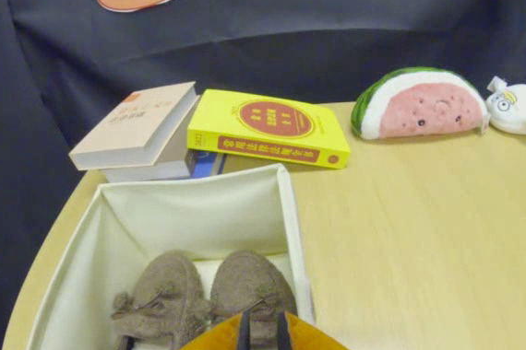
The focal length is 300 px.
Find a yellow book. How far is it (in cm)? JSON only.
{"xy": [268, 127], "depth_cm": 48.2}
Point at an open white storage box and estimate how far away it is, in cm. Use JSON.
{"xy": [76, 293], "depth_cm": 21.0}
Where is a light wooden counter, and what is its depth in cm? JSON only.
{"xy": [463, 237], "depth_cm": 35.6}
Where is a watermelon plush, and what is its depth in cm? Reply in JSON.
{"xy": [421, 105], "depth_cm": 48.8}
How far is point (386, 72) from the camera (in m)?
0.746
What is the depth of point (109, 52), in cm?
66.0
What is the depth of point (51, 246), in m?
0.407
